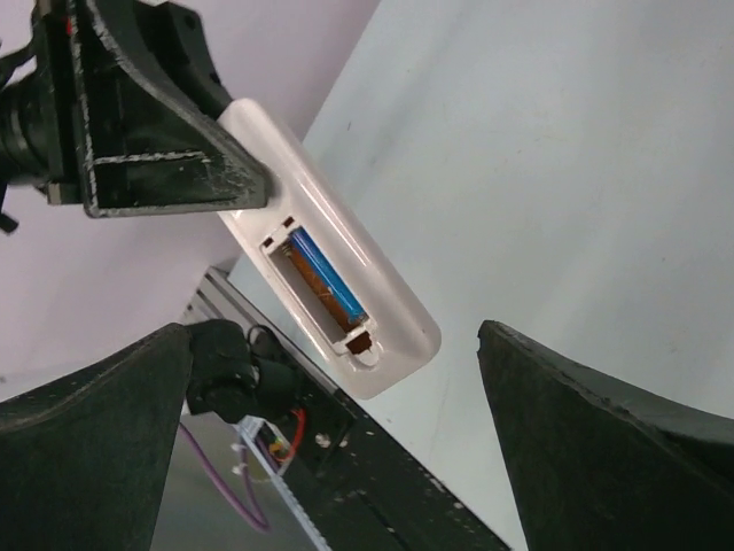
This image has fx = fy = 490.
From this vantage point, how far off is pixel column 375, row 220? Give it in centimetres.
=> about 57cm
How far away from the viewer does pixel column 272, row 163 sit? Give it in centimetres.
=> about 19cm
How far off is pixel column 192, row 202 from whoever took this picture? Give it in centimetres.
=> about 20cm
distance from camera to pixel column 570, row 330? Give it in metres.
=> about 0.39m
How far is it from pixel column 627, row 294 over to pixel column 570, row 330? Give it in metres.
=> about 0.05m
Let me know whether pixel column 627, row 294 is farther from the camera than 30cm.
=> yes
